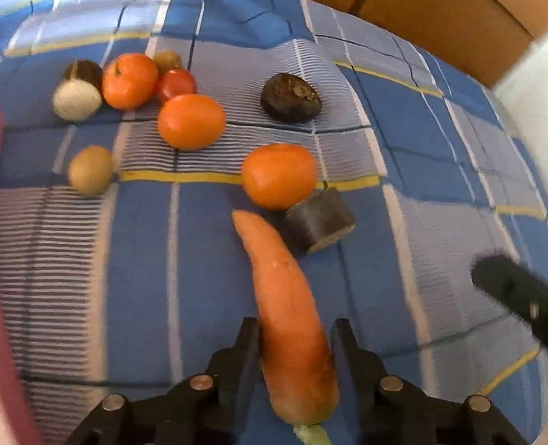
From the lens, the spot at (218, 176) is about 6.5 inches away.
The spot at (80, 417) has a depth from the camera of 3.4 inches.
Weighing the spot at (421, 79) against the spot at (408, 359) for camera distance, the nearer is the spot at (408, 359).
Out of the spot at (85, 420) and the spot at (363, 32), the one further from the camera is the spot at (363, 32).
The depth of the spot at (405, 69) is 11.8 inches.
